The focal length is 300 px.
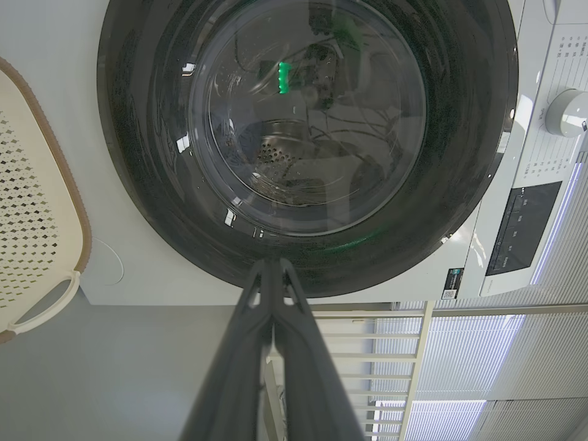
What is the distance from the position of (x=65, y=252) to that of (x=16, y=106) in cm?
19.0

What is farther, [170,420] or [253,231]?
[170,420]

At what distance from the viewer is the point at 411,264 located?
0.402 m

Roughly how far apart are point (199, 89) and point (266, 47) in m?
0.093

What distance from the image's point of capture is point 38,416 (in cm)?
43.5

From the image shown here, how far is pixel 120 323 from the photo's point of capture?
65.6cm

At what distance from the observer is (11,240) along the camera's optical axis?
0.385 meters

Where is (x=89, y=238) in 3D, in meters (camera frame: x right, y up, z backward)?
(-0.285, -0.026, -0.399)

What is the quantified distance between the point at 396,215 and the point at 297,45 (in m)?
0.237

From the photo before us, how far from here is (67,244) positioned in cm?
39.0

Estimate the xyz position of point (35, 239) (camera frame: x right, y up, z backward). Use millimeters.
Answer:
(-358, -26, -389)

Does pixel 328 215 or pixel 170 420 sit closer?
pixel 328 215

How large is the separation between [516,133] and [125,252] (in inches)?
21.95

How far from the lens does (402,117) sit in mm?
362

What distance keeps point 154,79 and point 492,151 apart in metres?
0.374

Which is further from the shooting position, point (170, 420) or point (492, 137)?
point (170, 420)

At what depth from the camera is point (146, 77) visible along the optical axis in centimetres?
30.5

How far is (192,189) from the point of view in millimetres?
377

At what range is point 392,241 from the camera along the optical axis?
39.7cm

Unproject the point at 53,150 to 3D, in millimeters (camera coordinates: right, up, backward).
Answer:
(-306, 88, -357)

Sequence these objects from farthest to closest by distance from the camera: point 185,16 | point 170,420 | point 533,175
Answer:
1. point 170,420
2. point 533,175
3. point 185,16

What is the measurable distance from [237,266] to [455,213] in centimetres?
28.7

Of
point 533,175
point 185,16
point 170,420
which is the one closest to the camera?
point 185,16
